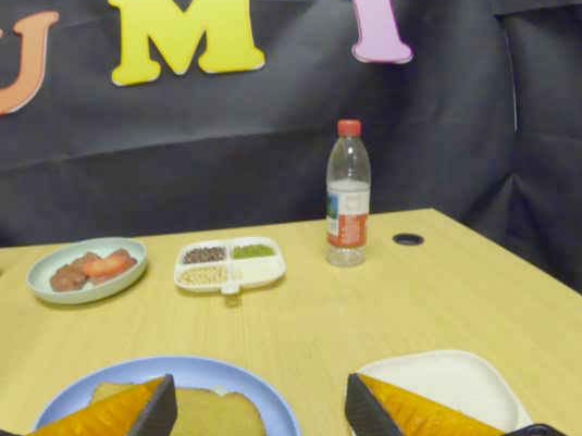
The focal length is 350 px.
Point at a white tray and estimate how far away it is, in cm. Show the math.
Position in the image: (248, 272)
Edge pixels: (175, 265), (284, 265)
Apparent size = 284 - 175 = 109 px
Real size ≈ 16.5 cm
Distance from the camera = focal length · real size / apparent size = 350 · 16.5 / 109 = 53.0 cm
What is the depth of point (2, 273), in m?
0.516
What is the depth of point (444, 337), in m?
0.340
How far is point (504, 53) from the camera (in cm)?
70.1
